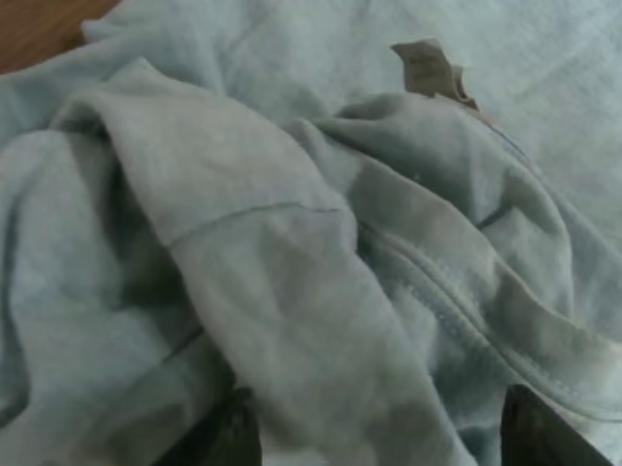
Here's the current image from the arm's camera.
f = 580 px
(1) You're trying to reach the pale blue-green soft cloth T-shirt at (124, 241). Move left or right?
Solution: left
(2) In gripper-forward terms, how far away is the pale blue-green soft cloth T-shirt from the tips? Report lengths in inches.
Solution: 1.0
